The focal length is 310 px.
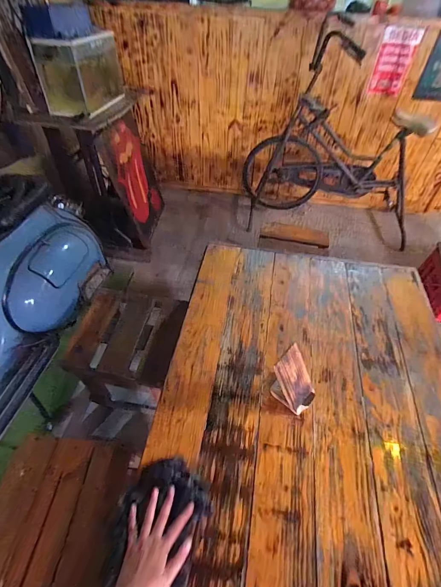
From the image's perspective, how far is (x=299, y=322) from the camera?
858 mm

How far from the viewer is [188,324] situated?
84.1 centimetres

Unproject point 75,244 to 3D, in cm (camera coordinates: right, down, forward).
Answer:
(-57.9, -19.5, 122.1)

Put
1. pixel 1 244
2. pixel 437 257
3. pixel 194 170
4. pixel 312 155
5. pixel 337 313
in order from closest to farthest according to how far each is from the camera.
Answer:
pixel 337 313 < pixel 1 244 < pixel 437 257 < pixel 312 155 < pixel 194 170

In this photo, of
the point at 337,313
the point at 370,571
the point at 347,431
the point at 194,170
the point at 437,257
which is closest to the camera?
the point at 370,571

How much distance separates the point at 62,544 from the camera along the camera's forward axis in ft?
2.133

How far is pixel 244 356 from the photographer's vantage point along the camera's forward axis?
0.785m

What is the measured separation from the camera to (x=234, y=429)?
2.201 feet

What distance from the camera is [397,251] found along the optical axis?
1.866m

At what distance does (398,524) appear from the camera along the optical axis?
0.559 metres

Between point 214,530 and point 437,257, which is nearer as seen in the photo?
point 214,530

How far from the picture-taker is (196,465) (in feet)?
2.033

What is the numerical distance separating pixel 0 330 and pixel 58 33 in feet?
3.833

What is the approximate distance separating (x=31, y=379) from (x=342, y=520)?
1.047 m

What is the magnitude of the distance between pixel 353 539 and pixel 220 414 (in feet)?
1.056

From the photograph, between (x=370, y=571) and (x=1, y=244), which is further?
(x=1, y=244)

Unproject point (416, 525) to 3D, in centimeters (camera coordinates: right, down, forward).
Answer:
(35.5, 42.2, 55.6)

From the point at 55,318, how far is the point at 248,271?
0.748m

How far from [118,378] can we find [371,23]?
199.5 centimetres

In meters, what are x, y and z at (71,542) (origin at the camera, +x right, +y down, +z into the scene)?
(-0.318, 0.531, 0.652)

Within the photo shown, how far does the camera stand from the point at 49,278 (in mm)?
1108

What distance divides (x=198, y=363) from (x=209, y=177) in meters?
1.763

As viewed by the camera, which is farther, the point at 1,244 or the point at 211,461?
the point at 1,244
